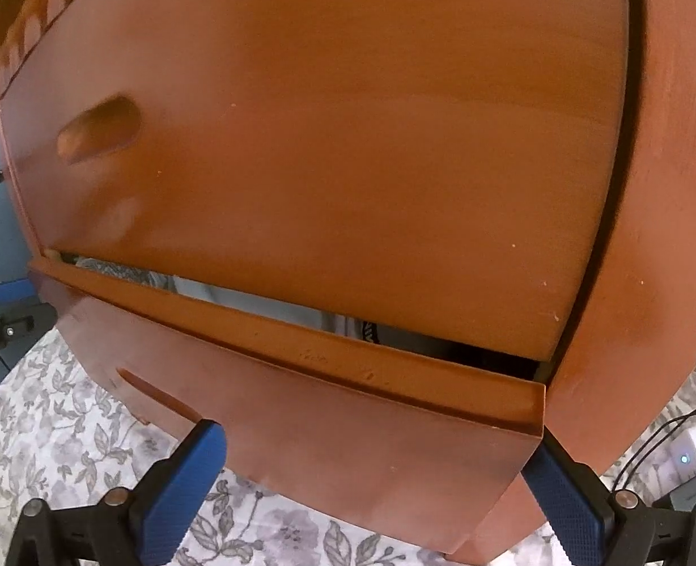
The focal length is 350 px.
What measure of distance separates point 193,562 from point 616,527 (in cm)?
31.6

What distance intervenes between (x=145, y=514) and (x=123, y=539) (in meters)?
0.011

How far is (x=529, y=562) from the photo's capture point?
0.181 metres

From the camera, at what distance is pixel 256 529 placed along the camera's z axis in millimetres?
237

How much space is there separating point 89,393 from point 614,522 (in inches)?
22.21

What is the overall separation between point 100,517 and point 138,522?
0.40 inches

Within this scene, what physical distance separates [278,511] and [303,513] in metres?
0.023

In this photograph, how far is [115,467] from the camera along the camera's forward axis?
11.66 inches

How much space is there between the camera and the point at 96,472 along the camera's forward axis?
0.292 metres

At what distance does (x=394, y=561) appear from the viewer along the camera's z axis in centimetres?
20.5

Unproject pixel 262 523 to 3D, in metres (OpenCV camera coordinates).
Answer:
(-0.077, 0.201, 0.242)

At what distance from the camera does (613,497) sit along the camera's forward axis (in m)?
0.057

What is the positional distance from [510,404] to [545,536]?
0.756 feet

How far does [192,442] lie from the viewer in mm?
92

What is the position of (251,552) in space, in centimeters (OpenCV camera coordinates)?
(-8.4, 21.8, 22.0)

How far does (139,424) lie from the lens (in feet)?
1.132

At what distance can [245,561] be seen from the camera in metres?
0.213

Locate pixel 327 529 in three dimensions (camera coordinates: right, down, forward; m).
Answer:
(-0.020, 0.198, 0.233)
